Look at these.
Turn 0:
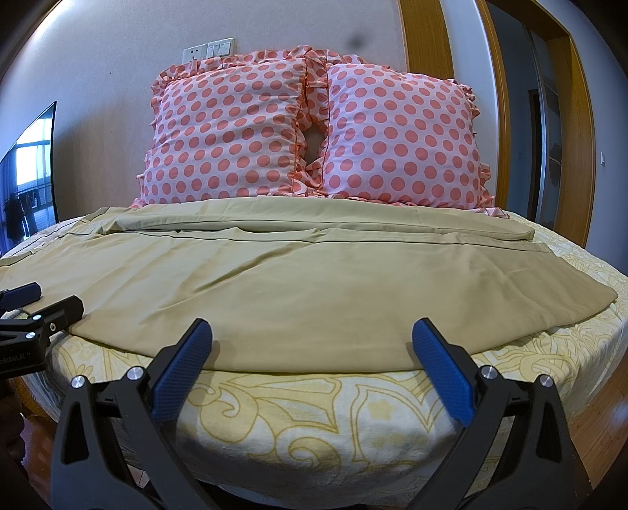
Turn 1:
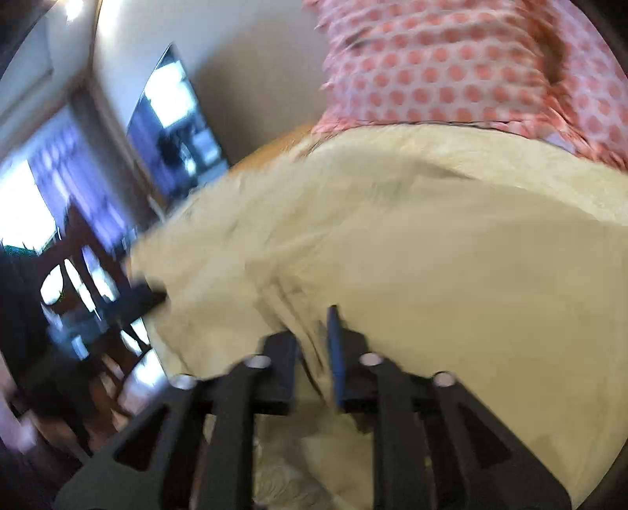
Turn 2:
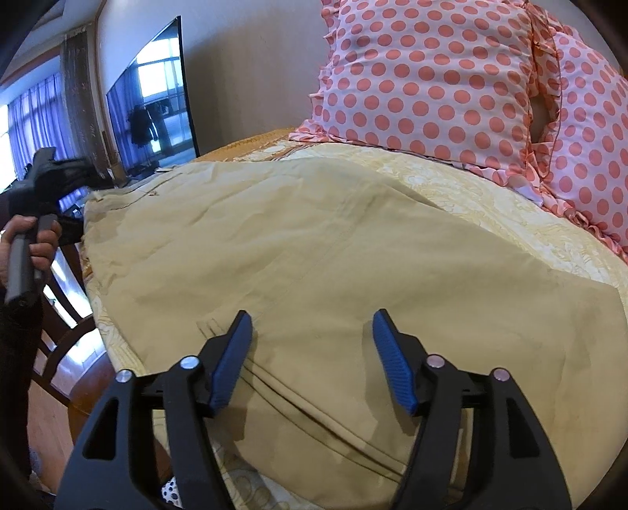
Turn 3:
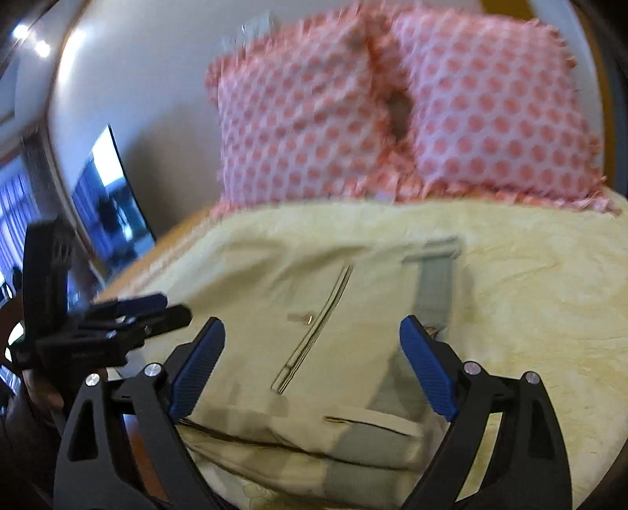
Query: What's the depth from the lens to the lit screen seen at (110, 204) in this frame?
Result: 27.9 in
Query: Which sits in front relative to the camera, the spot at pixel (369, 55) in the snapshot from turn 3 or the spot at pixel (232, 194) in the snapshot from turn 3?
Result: The spot at pixel (369, 55) in the snapshot from turn 3
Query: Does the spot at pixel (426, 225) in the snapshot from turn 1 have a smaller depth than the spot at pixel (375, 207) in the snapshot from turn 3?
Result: Yep
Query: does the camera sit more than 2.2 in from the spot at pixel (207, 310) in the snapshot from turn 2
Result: Yep
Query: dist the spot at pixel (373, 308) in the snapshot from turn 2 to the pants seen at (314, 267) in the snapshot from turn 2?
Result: 1.8 in
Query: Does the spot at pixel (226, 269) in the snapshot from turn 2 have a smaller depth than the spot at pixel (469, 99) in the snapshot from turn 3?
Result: Yep
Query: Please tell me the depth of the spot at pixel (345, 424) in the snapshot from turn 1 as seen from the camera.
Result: 3.2 in
